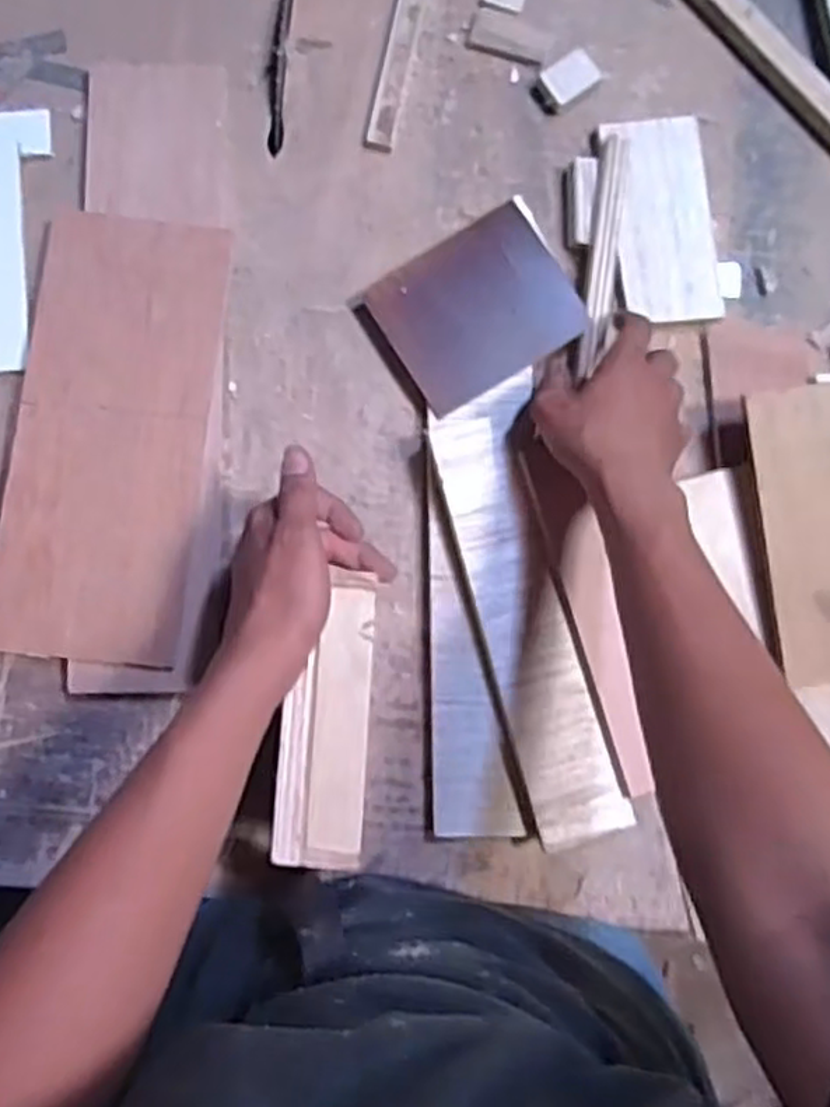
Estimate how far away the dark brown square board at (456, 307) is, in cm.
62.8
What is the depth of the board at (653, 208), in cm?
64.4
